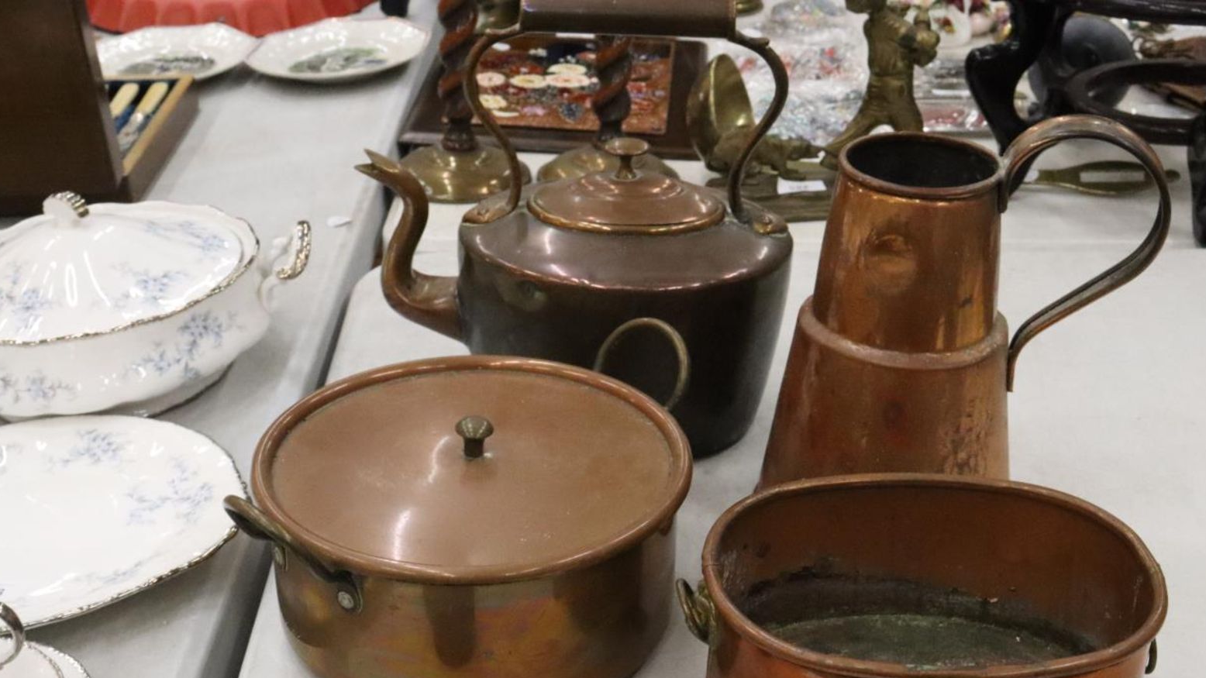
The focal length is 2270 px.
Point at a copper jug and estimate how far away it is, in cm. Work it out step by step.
Position in the image: (924, 308)
Edge pixels: (804, 477), (1055, 118)
Apparent span = √((1055 - 804)² + (477 - 118)²) = 438 px
True span ≈ 26.6 cm
Depth = focal length · true span / apparent span = 2270 · 26.6 / 438 = 137.9 cm
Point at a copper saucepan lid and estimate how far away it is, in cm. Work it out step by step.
Position in the image: (473, 469)
Edge pixels: (253, 475), (690, 462)
Apparent span = √((690 - 253)² + (475 - 462)²) = 437 px
True span ≈ 25.7 cm
Depth = focal length · true span / apparent span = 2270 · 25.7 / 437 = 133.5 cm
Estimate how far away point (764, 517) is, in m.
1.340
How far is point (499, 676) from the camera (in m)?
1.306
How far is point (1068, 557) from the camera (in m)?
1.348
